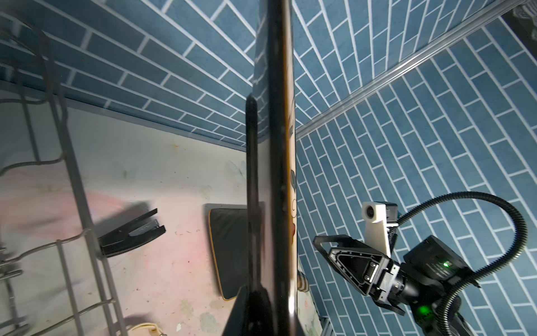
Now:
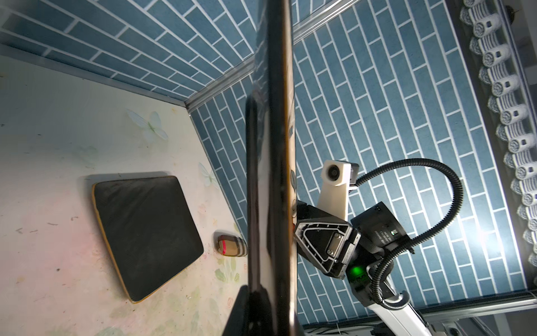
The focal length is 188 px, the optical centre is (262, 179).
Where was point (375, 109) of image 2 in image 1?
[451, 156]
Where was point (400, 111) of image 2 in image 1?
[484, 156]
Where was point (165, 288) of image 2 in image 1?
hidden
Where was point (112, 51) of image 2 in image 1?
[225, 125]
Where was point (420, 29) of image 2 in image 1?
[499, 78]
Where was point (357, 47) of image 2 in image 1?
[423, 100]
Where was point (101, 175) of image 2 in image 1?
[212, 204]
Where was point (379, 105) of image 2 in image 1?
[455, 152]
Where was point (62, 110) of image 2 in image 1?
[198, 162]
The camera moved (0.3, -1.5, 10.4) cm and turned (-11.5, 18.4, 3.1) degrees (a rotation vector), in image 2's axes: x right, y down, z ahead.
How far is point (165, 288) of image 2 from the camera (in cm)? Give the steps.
Match in image 1: hidden, so can't triangulate
Depth by eye ≈ 38.4 cm
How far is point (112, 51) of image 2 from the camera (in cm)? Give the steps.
Match in image 1: (225, 125)
Lens distortion: small, but non-square pixels can throw off triangulation
Depth by eye ≈ 40.1 cm
